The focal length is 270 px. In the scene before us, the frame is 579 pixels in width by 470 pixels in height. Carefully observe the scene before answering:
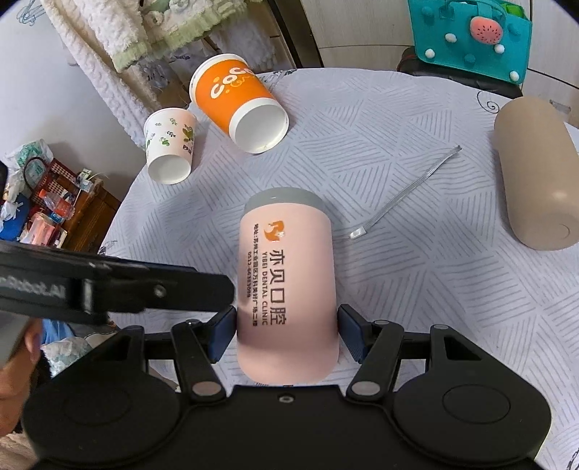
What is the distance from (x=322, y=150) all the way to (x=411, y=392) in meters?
0.237

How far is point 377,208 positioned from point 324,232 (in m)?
0.081

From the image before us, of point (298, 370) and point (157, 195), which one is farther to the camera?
point (157, 195)

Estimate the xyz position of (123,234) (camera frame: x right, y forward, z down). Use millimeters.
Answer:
(-211, 301, -22)

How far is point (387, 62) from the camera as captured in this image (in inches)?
27.00

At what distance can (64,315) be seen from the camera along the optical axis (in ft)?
0.201

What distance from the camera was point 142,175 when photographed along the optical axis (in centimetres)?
34.2

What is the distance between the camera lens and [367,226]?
20.2 cm

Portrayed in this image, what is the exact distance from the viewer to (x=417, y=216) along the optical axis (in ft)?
0.628

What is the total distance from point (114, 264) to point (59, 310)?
0.026m

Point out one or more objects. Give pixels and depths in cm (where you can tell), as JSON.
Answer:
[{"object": "white leaf-print paper cup", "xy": [170, 145], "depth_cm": 26.7}, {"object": "grey strap", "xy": [401, 193], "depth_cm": 20.4}, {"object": "grey lid", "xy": [284, 196], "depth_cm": 15.0}, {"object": "teal felt bag", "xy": [470, 36]}, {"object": "orange paper cup", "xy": [237, 101], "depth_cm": 23.3}, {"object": "beige tumbler", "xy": [533, 174]}]

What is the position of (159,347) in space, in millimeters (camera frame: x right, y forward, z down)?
(-46, 85, 35)

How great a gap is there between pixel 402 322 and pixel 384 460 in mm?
143

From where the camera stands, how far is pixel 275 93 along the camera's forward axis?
0.317m

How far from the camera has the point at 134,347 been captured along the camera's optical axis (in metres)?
0.069

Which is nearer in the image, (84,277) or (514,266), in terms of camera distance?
(84,277)

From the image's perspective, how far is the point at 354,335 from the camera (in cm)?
10.7

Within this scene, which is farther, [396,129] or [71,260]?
[396,129]
